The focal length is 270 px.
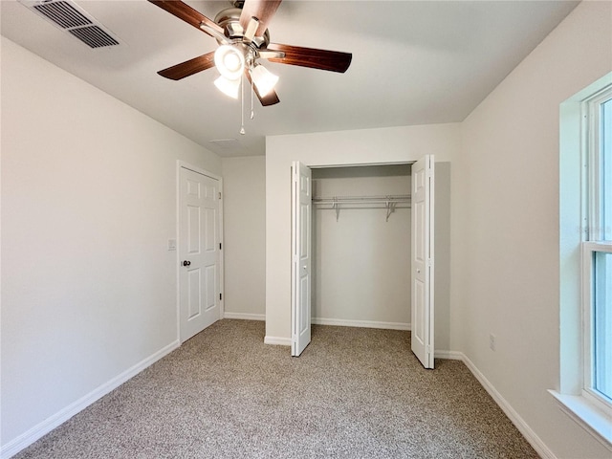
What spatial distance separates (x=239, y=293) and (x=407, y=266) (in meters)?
2.42

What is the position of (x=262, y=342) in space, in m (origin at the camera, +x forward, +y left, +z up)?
(3.15, 0.51, -1.32)

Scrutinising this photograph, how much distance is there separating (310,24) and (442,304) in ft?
8.86

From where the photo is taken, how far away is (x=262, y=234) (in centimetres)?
393

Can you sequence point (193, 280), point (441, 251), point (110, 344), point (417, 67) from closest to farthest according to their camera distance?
point (417, 67), point (110, 344), point (441, 251), point (193, 280)

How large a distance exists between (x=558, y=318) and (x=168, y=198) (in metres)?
3.30

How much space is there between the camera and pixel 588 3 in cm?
125

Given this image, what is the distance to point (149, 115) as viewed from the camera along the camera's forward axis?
2604 mm

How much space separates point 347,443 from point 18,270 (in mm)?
2234

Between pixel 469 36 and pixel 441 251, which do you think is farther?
pixel 441 251

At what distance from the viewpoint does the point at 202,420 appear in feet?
6.09

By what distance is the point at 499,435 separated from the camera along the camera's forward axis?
5.59 feet

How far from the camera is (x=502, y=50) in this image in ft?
5.35

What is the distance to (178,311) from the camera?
10.0 ft

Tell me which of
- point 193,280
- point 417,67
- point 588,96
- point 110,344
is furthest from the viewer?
point 193,280

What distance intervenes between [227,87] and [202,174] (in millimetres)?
2359

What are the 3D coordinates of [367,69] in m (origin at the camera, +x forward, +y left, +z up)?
(1.82, -0.42, 1.08)

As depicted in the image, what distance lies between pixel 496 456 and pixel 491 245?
1.39 m

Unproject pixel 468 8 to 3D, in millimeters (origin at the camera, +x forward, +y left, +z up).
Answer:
(1324, -795, 1086)

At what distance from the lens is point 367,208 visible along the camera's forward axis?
3646 millimetres

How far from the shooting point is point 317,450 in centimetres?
160

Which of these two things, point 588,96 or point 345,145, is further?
point 345,145

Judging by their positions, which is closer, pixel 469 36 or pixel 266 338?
pixel 469 36
